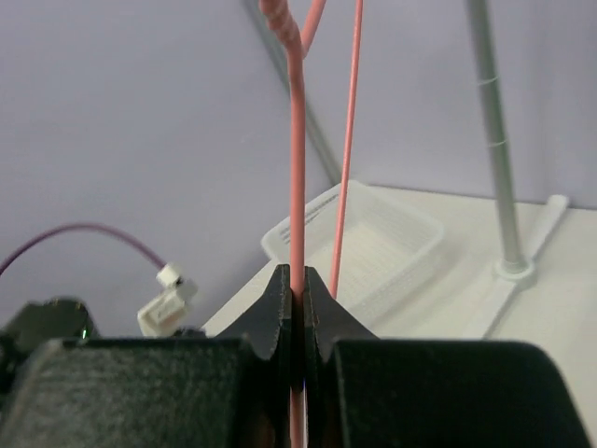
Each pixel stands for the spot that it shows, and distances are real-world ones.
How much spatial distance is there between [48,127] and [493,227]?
83.6 cm

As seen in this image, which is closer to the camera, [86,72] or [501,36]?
[501,36]

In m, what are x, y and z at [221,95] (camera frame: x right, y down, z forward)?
(-0.183, -0.301, 0.828)

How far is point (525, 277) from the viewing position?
0.549 m

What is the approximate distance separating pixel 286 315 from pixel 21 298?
2.548ft

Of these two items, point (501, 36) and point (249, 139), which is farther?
point (249, 139)

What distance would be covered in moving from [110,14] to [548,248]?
0.876 m

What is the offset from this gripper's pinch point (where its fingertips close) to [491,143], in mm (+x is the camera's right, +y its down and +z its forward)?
(234, -123, 296)

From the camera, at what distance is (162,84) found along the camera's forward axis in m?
0.747

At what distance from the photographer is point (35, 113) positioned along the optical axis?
24.71 inches

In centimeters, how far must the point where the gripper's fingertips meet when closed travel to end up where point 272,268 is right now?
77.0

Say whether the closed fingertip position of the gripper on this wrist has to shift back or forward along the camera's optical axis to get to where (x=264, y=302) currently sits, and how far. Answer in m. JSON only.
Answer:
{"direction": "back", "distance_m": 0.046}

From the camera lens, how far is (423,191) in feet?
2.882

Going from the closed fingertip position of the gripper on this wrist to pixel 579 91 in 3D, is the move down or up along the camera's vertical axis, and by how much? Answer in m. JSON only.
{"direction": "up", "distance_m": 0.214}

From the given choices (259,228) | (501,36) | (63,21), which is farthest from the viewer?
(259,228)

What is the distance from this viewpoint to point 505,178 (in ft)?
1.540

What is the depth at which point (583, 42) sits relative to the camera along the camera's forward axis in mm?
478

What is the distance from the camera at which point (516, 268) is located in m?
0.556

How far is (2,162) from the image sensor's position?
613 mm

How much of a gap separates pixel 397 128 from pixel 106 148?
60.2 cm

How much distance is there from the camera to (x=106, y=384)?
0.102ft

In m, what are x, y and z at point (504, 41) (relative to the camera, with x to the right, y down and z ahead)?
(0.302, -0.279, 0.540)

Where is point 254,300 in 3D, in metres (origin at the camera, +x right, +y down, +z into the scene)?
(-0.111, 0.166, 0.844)

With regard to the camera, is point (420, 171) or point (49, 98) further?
point (420, 171)

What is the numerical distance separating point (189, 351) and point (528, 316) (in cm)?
60.7

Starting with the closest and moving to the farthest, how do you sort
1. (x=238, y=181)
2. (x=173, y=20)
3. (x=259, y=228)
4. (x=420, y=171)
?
(x=173, y=20) → (x=420, y=171) → (x=238, y=181) → (x=259, y=228)

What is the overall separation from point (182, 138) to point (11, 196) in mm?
326
